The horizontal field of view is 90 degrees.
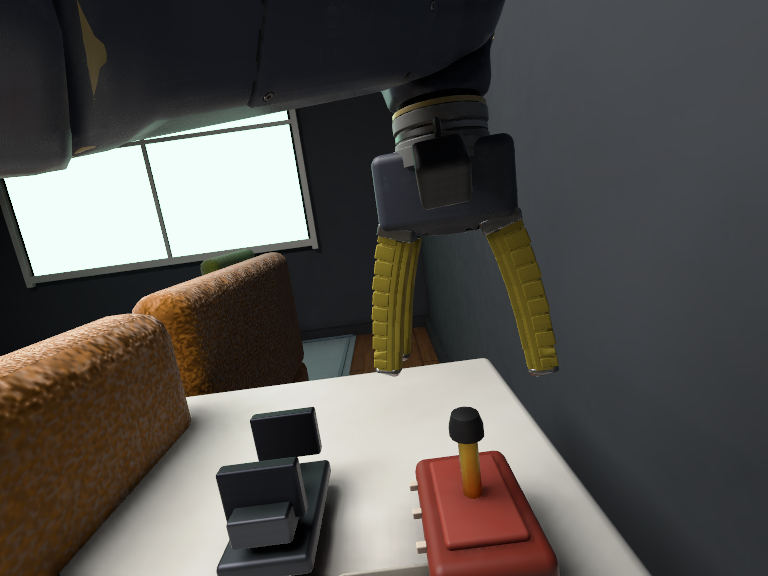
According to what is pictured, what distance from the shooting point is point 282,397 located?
0.682 meters

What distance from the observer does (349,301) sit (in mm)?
3360

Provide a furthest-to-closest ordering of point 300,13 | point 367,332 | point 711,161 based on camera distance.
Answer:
point 367,332, point 711,161, point 300,13

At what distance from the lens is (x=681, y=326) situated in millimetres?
423

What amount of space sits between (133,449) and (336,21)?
561mm

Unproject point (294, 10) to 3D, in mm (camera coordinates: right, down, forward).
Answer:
(-25, -78, 107)

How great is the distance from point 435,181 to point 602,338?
540mm

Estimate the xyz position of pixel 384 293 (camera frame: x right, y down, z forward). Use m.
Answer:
(0.000, 0.004, 0.272)

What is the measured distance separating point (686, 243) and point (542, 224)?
14.09 inches

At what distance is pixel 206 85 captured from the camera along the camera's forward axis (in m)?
0.100

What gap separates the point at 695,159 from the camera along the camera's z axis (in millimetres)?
376

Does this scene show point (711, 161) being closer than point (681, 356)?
Yes

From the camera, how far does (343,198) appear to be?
3.189m

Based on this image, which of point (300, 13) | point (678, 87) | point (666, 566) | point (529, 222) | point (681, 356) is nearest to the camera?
point (300, 13)

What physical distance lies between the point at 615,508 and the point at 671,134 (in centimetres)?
56.7

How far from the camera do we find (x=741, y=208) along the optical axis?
0.335m

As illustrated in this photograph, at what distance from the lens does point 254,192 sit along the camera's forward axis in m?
3.115

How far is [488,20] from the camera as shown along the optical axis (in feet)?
0.708

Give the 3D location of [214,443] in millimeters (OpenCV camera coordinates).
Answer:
(-250, 229, 561)

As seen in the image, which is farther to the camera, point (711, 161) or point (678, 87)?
point (678, 87)

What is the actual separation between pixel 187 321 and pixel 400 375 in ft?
1.457

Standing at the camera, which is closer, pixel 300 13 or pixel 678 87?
pixel 300 13

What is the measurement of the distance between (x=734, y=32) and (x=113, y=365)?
72.4cm
